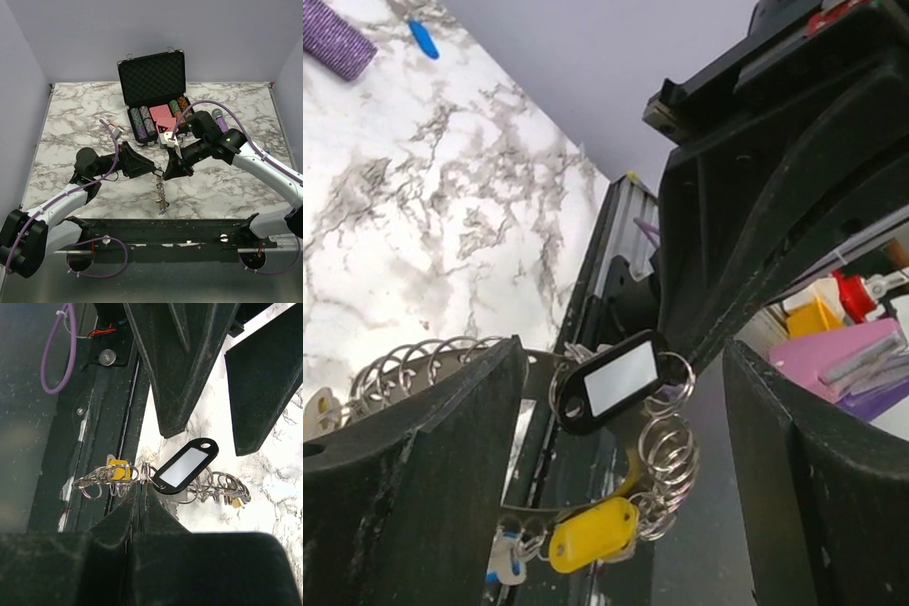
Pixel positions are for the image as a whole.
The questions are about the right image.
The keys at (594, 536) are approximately 2.2 centimeters in width.
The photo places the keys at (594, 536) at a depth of 22.9 centimeters.
